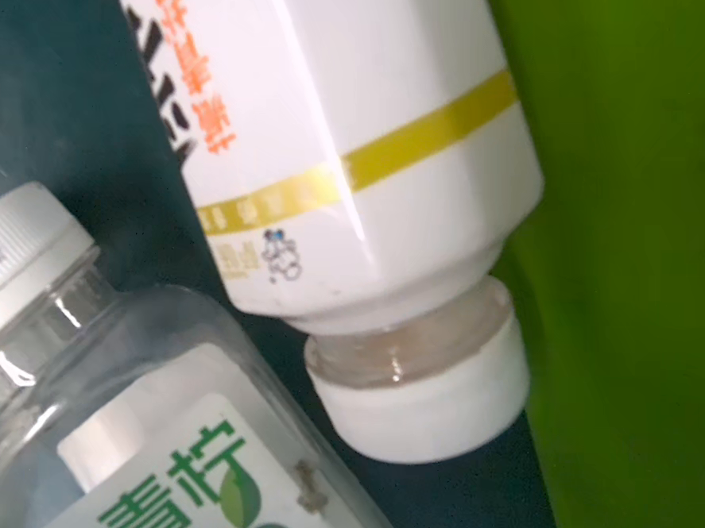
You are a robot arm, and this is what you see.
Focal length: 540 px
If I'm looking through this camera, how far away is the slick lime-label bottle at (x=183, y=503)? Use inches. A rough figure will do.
4 in.
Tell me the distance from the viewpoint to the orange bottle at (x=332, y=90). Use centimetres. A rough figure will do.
8 cm.
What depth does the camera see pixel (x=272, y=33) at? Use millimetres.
74 mm.
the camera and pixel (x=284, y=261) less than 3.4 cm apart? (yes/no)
No.
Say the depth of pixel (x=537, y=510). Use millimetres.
172 mm.
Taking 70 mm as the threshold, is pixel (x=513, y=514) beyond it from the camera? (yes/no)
Yes.
